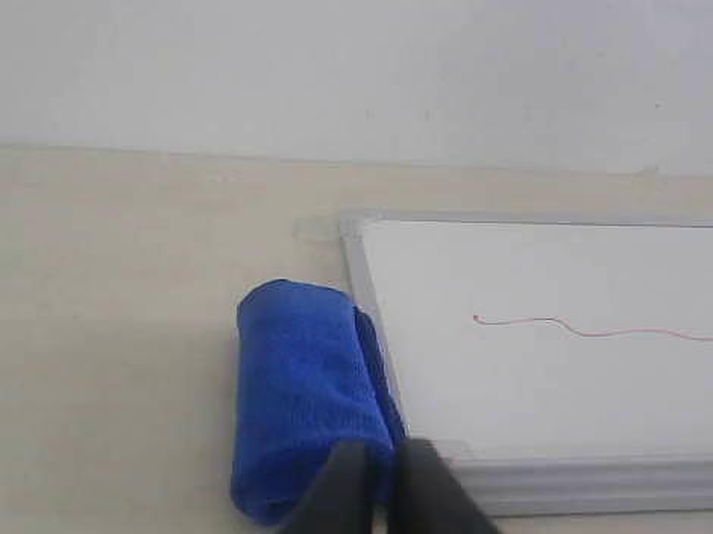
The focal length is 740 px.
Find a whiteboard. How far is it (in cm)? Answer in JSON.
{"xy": [616, 386], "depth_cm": 43.7}
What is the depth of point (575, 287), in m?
0.525
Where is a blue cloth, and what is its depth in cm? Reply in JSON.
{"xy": [299, 398], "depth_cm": 34.5}
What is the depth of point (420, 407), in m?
0.405
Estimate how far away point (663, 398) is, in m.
0.432
